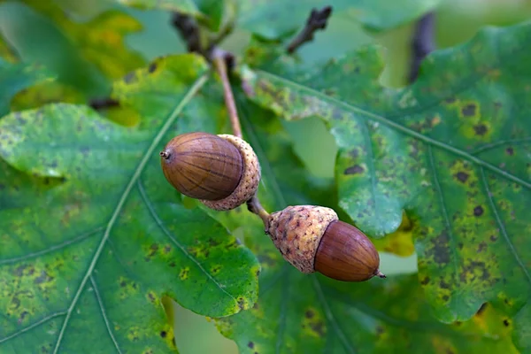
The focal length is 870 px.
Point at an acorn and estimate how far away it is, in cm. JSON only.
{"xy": [323, 243], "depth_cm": 18.7}
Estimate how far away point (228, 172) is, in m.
0.19
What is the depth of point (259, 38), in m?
0.26
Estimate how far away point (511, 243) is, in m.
0.21
